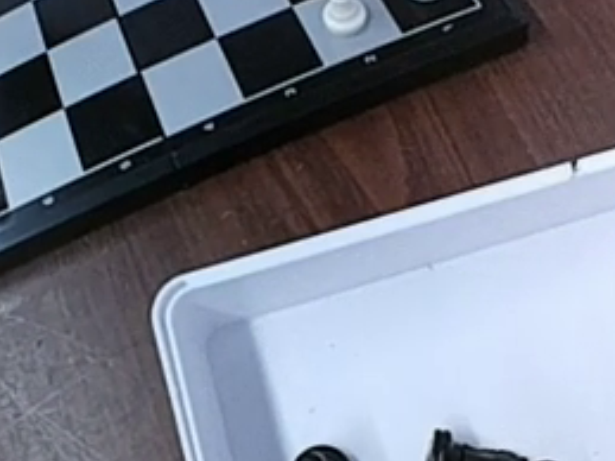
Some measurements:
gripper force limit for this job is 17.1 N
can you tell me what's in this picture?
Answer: a chessboard with a white piece near its edge sits on a brown wooden surface beside a white tray holding some black pieces.
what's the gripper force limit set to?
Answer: the gripper force limit is 17.1 N.
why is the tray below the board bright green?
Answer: it's not green, it's white
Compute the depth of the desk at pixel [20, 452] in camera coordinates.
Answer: ~26.5 cm
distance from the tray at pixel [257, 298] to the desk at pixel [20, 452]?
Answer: ~10.3 cm
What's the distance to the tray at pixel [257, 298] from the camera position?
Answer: ~25.4 cm
